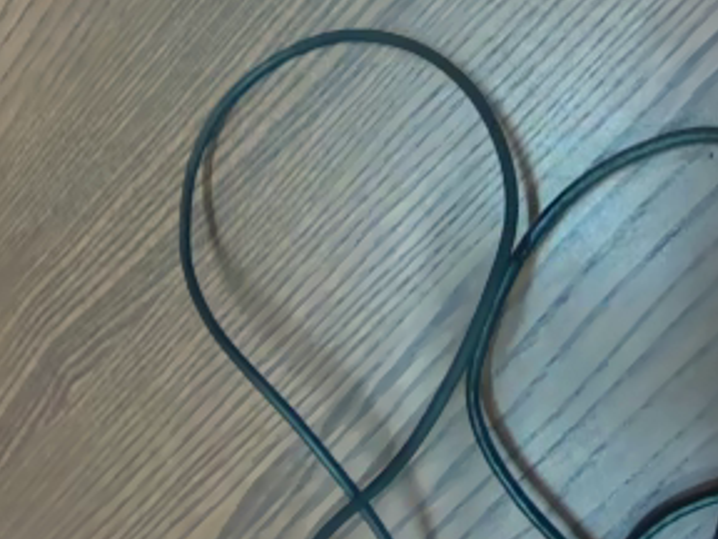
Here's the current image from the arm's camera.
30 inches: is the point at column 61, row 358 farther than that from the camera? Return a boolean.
false

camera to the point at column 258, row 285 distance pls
12.1 inches

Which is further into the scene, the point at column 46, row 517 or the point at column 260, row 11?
the point at column 46, row 517

